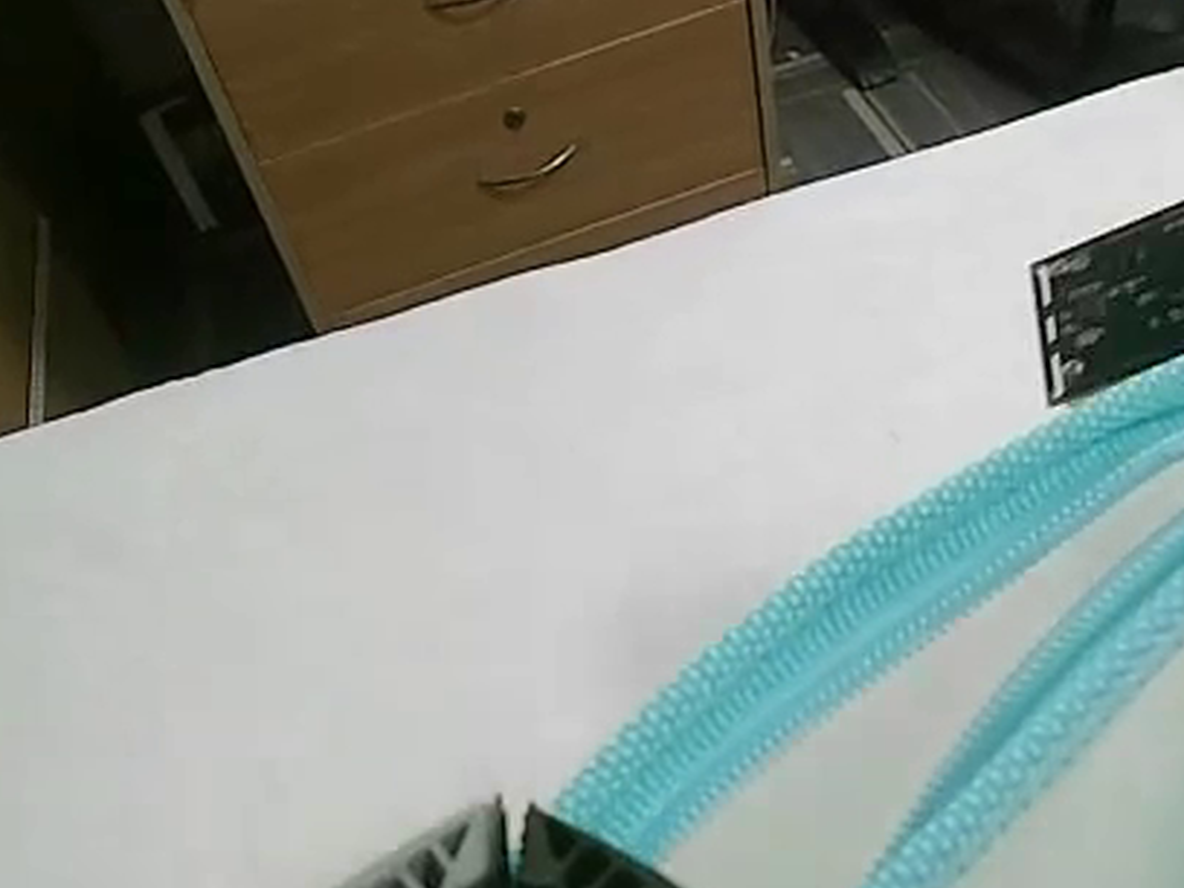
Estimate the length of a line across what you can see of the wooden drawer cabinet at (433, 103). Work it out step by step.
True size ≈ 67.4 cm
Edges: (216, 103), (758, 103)
Apparent size = 758 − 216 = 542 px
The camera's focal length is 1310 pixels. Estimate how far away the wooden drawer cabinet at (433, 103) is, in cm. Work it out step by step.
Distance from the camera = focal length × true size / apparent size = 1310 × 67.4 / 542 = 162.9 cm
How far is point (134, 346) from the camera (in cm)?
237.9
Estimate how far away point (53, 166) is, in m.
2.30
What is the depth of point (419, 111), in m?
1.59
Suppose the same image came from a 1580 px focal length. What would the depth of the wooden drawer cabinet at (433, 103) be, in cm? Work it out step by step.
Distance from the camera = focal length × true size / apparent size = 1580 × 67.4 / 542 = 196.5 cm
